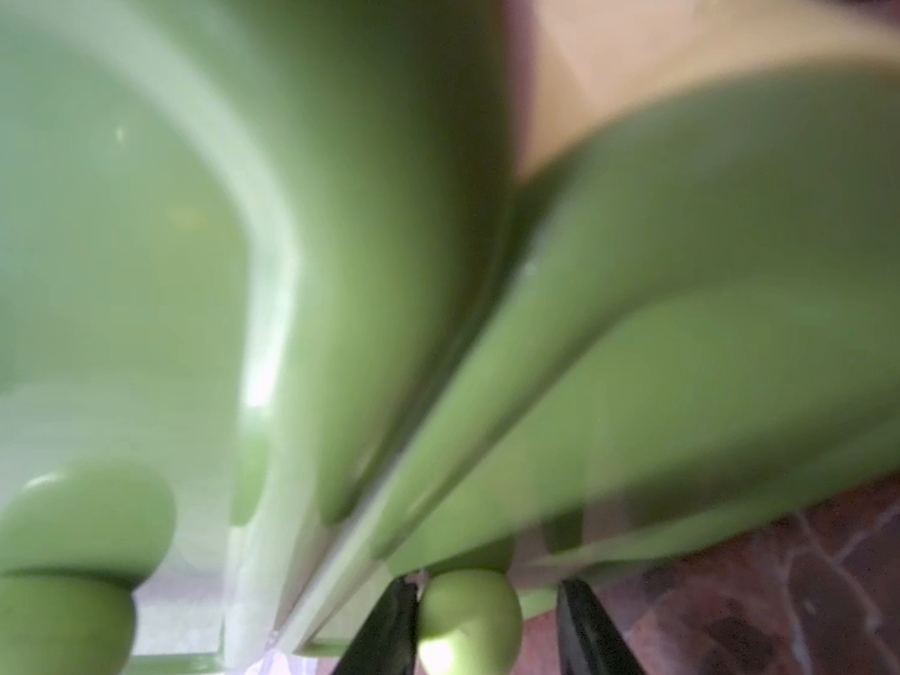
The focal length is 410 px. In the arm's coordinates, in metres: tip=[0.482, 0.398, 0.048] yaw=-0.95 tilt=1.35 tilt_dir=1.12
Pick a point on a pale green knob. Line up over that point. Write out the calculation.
Pale green knob: pixel (468, 607)
Spot straight below the gripper: (487, 595)
Gap right in the picture: about 0.008 m (as if seen from straight overhead; perspective puts the point's pixel left of the landing spot)
Gap up in the picture: about -0.002 m
Picture right, in the arm's axes = (cos(yaw), sin(yaw)) = (cos(-0.95), sin(-0.95)) = (0.582, -0.813)
Picture up, in the arm's axes = (-sin(yaw), cos(yaw)) = (0.813, 0.582)
Move = gap right * picture right + gap up * picture up = 0.008 * (0.582, -0.813) + (-0.002) * (0.813, 0.582) = (0.003, -0.008) m
Target = tip + move = (0.482, 0.398) + (0.003, -0.008) = (0.485, 0.390) m
Distance to move = sqrt(0.003^2 + (-0.008)^2) = 0.009 m
Already lined up (within 0.02 m)? 0.009 < 0.02, so yes
